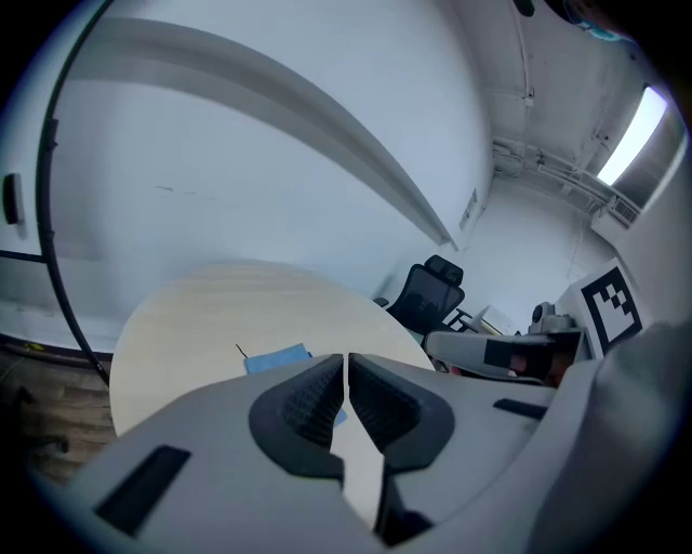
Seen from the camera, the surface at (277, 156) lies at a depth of 58.9 centimeters.
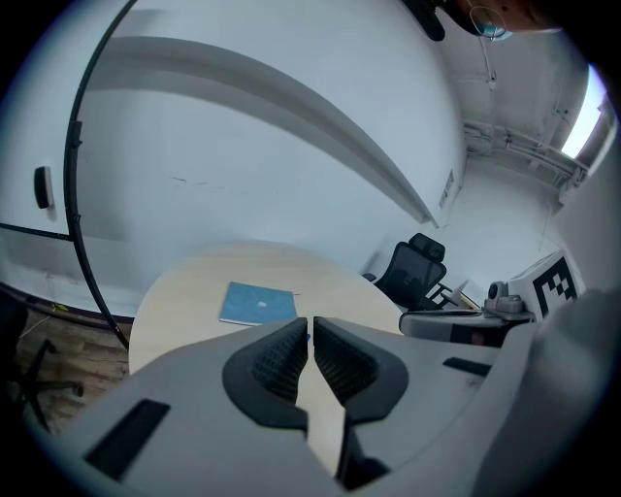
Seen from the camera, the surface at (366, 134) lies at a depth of 64.4 centimeters.
